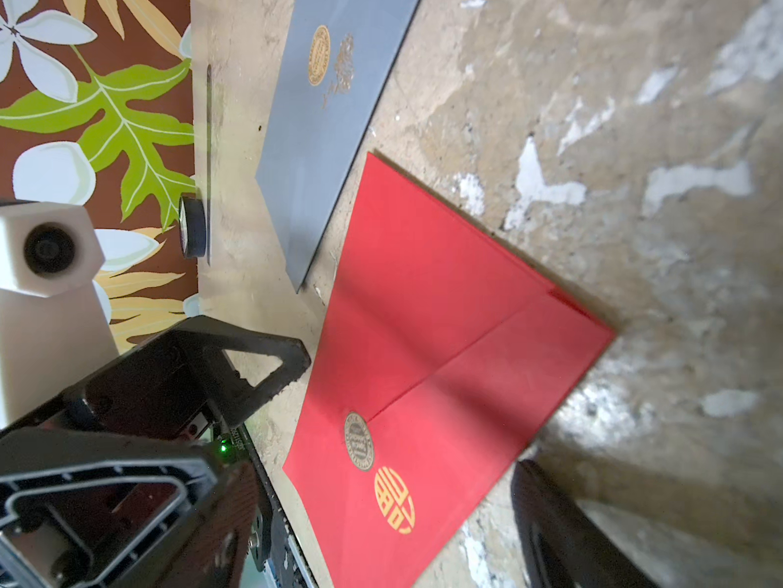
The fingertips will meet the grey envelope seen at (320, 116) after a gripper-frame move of 3.4 centimeters left, 8.6 centimeters up and 12.9 centimeters forward.
